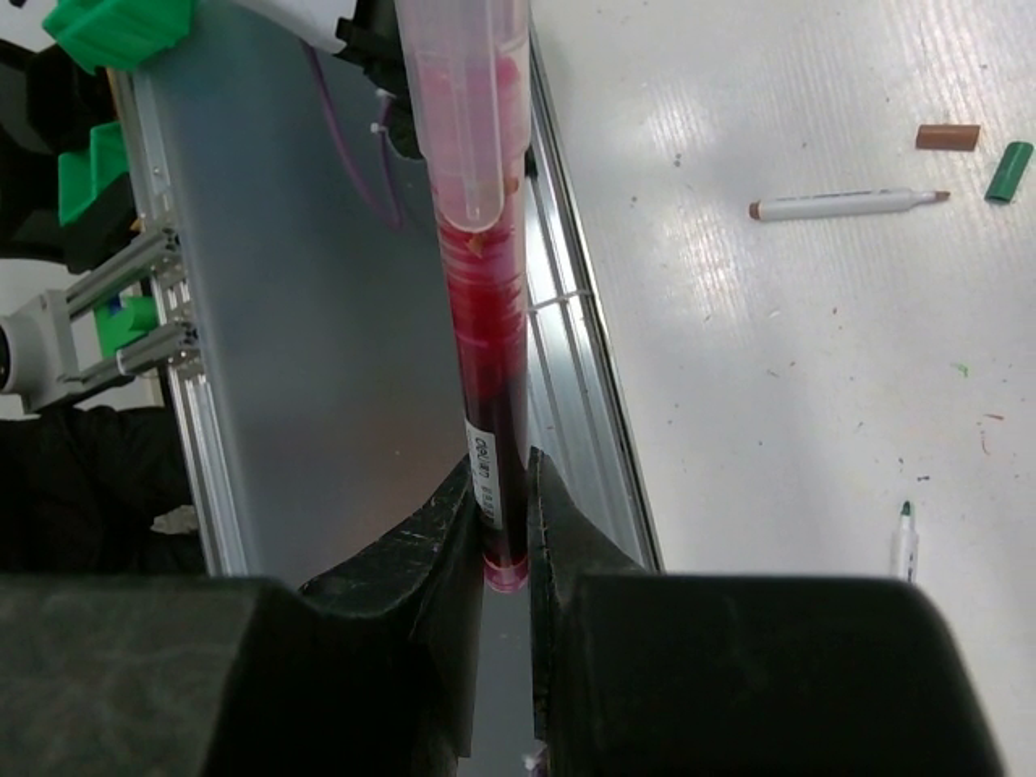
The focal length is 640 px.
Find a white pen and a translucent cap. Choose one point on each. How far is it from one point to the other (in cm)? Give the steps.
White pen: at (883, 201), depth ≈ 38.4 cm
Translucent cap: at (465, 47), depth ≈ 6.6 cm
Difference in the image plane ≈ 23.4 cm
Depth difference = 38.4 − 6.6 = 31.8 cm
Straight-line distance = √(difference in the image plane² + depth difference²) = √(23.4² + 31.8²) = 39.5 cm
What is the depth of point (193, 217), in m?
0.765
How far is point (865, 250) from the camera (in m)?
0.395
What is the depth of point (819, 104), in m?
0.403
